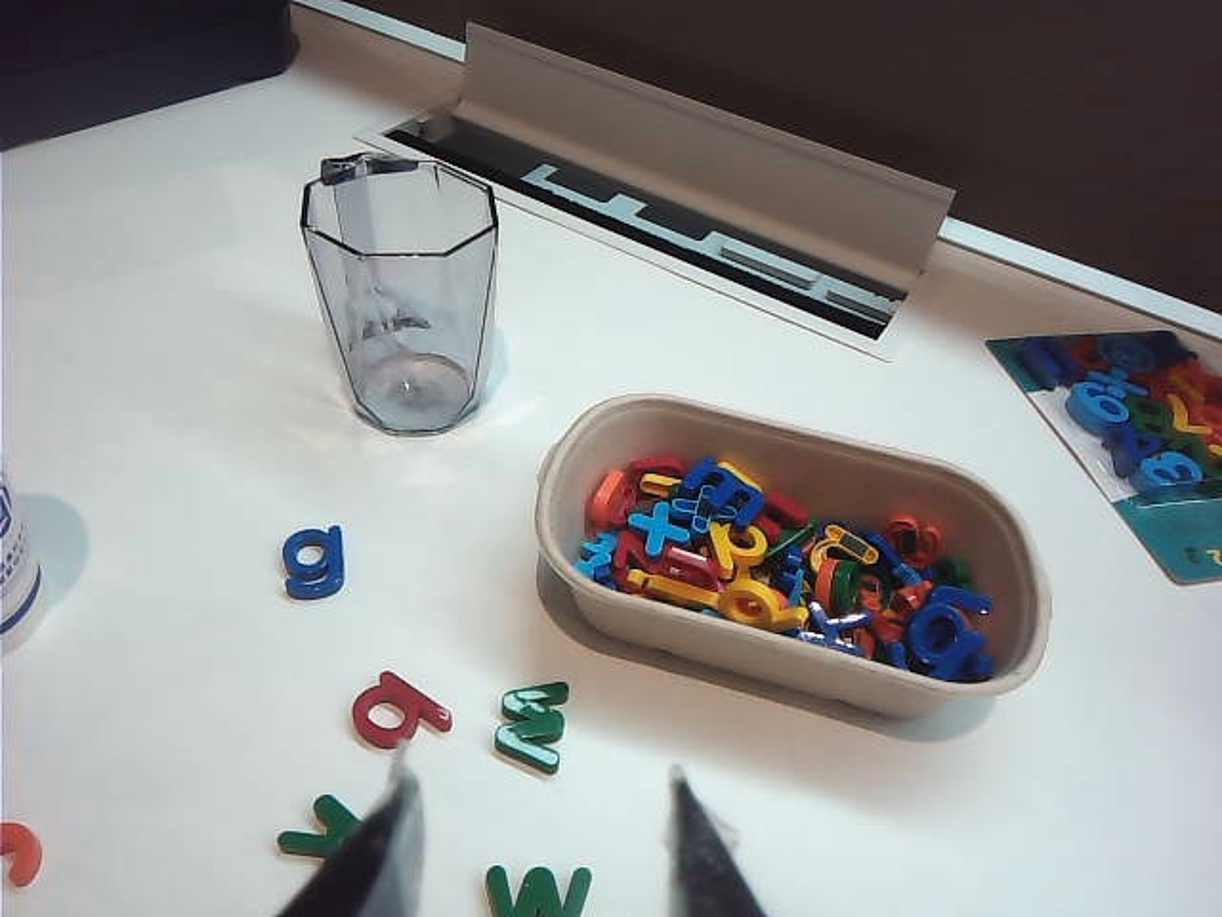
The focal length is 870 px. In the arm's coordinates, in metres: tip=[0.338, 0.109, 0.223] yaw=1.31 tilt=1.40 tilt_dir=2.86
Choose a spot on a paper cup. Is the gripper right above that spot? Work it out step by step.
Paper cup: pixel (12, 554)
Spot straight below the gripper: below the image
Offset right in the image ~ -0.186 m
Offset up in the image ~ 0.149 m
Image right, in the arm's axes = (cos(yaw), sin(yaw)) = (cos(1.31), sin(1.31)) = (0.258, 0.966)
Image up, in the arm's axes = (-sin(yaw), cos(yaw)) = (-0.966, 0.258)
Move = offset right * image right + offset up * image up = -0.186 * (0.258, 0.966) + 0.149 * (-0.966, 0.258) = (-0.192, -0.141) m
Target = tip + move = (0.338, 0.109) + (-0.192, -0.141) = (0.146, -0.032) m
Distance to move = sqrt((-0.192)**2 + (-0.141)**2) = 0.238 m
Lined up (within 0.02 m)? 0.238 >= 0.02, so no
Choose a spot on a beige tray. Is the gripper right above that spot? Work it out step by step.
Beige tray: pixel (608, 453)
Spot straight below the gripper: below the image
Offset right in the image ~ 0.016 m
Offset up in the image ~ 0.231 m
Image right, in the arm's axes = (cos(yaw), sin(yaw)) = (cos(1.31), sin(1.31)) = (0.258, 0.966)
Image up, in the arm's axes = (-sin(yaw), cos(yaw)) = (-0.966, 0.258)
Move = offset right * image right + offset up * image up = 0.016 * (0.258, 0.966) + 0.231 * (-0.966, 0.258) = (-0.219, 0.075) m
Target = tip + move = (0.338, 0.109) + (-0.219, 0.075) = (0.119, 0.184) m
Distance to move = sqrt((-0.219)**2 + 0.075**2) = 0.231 m
Lined up (within 0.02 m)? 0.231 >= 0.02, so no
